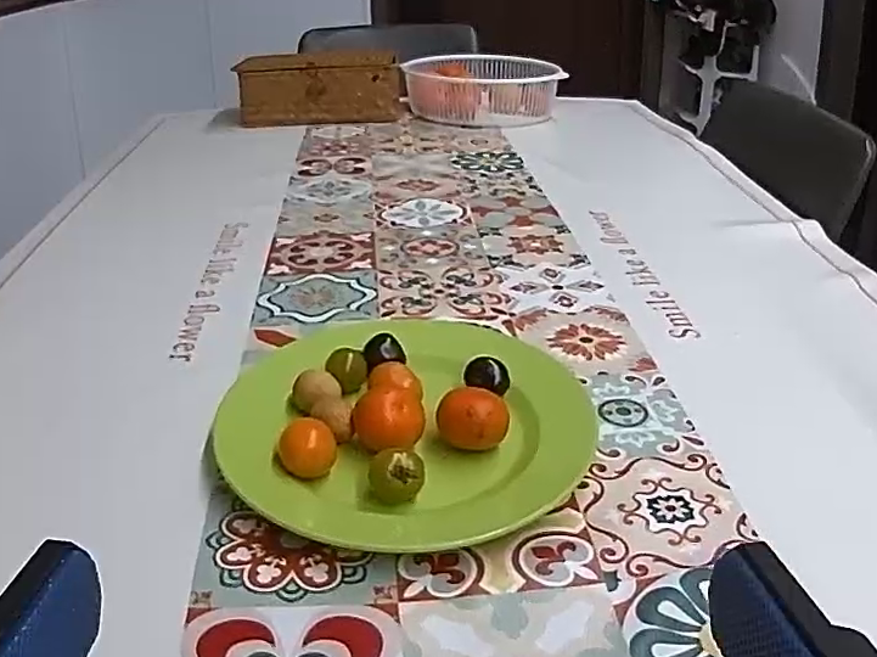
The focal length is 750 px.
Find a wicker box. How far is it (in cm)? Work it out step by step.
Location: (287, 88)
Endpoints: (239, 91), (397, 85)
Size in the image = √((397 − 239)² + (91 − 85)²) = 158 px
Real size ≈ 24.4 cm
Distance from the camera = focal length × real size ÷ size in the image = 750 × 24.4 ÷ 158 = 115.8 cm
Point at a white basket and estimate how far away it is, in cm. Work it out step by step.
Location: (470, 88)
Endpoints: (405, 85), (554, 95)
Size in the image = √((554 − 405)² + (95 − 85)²) = 149 px
Real size ≈ 22.8 cm
Distance from the camera = focal length × real size ÷ size in the image = 750 × 22.8 ÷ 149 = 114.8 cm
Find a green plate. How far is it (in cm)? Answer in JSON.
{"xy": [489, 494], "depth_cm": 37.5}
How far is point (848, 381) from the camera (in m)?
0.47
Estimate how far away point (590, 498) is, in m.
0.38
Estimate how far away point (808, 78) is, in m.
1.81
